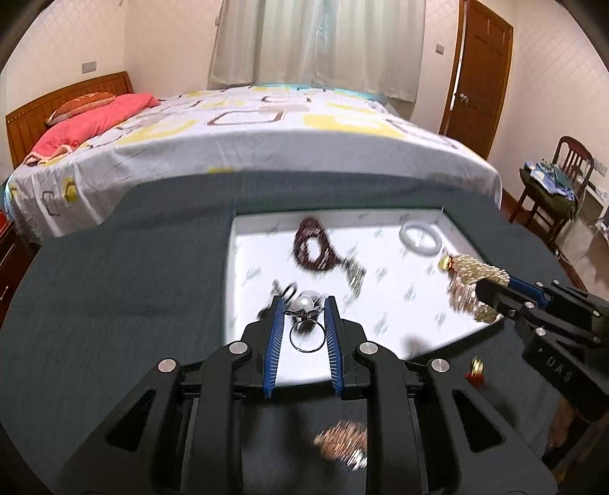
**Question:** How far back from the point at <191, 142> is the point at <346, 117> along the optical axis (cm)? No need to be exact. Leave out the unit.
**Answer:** 18

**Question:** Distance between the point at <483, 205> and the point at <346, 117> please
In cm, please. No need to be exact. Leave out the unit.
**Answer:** 48

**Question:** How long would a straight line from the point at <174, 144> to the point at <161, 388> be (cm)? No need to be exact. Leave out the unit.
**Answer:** 57

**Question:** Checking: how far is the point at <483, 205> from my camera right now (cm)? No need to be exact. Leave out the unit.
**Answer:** 48

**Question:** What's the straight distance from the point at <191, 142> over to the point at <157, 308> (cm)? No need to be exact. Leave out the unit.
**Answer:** 41

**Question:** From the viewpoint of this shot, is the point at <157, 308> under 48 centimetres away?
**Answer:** yes

